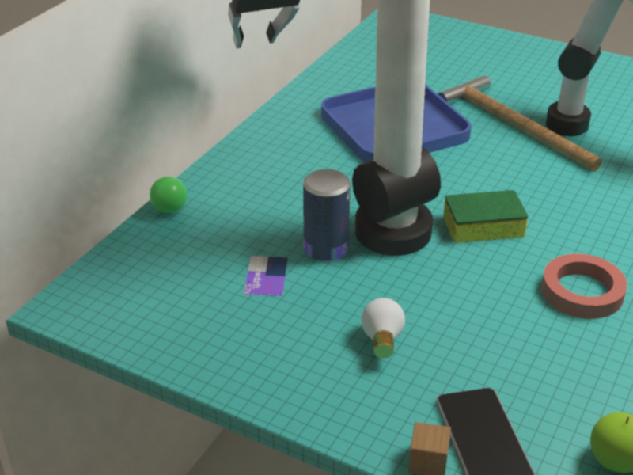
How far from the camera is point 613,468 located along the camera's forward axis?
1.083 meters

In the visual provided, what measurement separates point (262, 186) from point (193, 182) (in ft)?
0.367

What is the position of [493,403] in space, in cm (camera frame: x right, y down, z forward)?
(21.3, 20.0, 117.8)

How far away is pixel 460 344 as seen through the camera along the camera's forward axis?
1272mm

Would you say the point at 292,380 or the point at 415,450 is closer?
the point at 415,450

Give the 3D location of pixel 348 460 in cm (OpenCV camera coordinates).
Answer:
(3.7, 25.5, 111.8)

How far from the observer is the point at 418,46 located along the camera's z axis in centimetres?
125.5

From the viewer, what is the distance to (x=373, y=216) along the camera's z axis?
1.402m

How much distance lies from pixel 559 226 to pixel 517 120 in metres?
0.284

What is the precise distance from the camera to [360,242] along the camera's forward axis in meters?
1.439

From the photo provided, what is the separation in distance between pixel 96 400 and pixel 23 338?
1.303ft

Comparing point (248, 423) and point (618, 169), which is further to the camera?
point (618, 169)

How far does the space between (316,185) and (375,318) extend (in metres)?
0.218

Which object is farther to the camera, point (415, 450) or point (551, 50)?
point (551, 50)

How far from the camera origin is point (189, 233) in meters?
1.463

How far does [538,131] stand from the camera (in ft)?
5.450

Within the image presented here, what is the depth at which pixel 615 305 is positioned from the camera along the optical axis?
131.2cm
